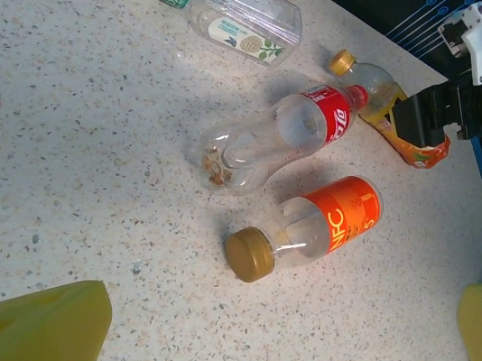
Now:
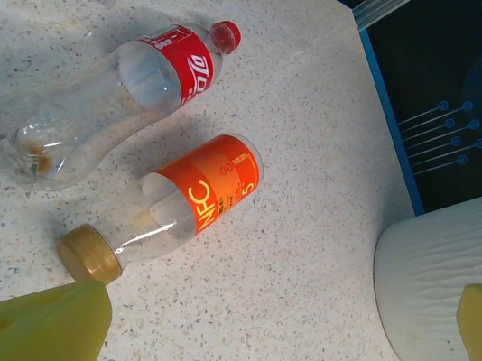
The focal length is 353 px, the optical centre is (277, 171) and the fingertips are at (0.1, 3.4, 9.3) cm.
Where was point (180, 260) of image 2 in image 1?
[303, 277]
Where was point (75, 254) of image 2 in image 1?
[245, 247]
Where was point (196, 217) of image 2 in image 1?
[330, 238]
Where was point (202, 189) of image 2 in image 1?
[338, 216]
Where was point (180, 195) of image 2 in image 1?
[321, 217]
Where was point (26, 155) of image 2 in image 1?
[227, 165]
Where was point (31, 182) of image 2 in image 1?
[216, 189]
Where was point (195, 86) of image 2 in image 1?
[335, 133]
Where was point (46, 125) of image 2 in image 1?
[242, 146]
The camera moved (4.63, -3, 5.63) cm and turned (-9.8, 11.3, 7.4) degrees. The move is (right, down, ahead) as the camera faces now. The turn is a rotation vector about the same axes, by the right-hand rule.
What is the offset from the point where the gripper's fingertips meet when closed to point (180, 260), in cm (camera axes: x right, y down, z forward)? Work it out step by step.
In image 1: (303, 277)
Lens distortion: small
With the camera's turn undone = (303, 277) rotated by (9.8, -11.3, -7.4) degrees = (243, 214)
Disparity in x = 243 - 180 = 63 px
Pixels from centre = 243 - 277 = -34 px
Depth = (focal length * move right - pixels from centre * move ahead) / disparity = (353 * 4.63 - (-34) * 5.63) / 63 = (1634.39 - (-191.42)) / 63 = 1825.81 / 63 = 29.0 cm
Right of the camera = (x - centre x) * depth / focal length = (180 - 277) * 29.0 / 353 = -8.0 cm
Down from the camera = (y - centre y) * depth / focal length = (260 - 171) * 29.0 / 353 = 7.3 cm
Offset = (right, down, depth) - fingertips = (-8.0, 7.3, 29.0) - (0.1, 3.4, 9.3) = (-8.1, 3.9, 19.7) cm
Between the fingers? no
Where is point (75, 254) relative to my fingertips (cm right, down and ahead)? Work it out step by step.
In image 1: (245, 247)
Lens distortion: small
With the camera's turn undone = (245, 247) rotated by (9.8, -11.3, -7.4) degrees = (181, 195)
Disparity in x = 181 - 75 = 106 px
Pixels from centre = 181 - 277 = -96 px
Depth = (focal length * move right - pixels from centre * move ahead) / disparity = (353 * 4.63 - (-96) * 5.63) / 106 = (1634.39 - (-540.48)) / 106 = 2174.87 / 106 = 20.5 cm
Right of the camera ≈ -11.9 cm
Down from the camera ≈ 4.9 cm
Offset = (right, down, depth) - fingertips = (-11.9, 4.9, 20.5) - (0.1, 3.4, 9.3) = (-12.0, 1.5, 11.2) cm
Between the fingers? no
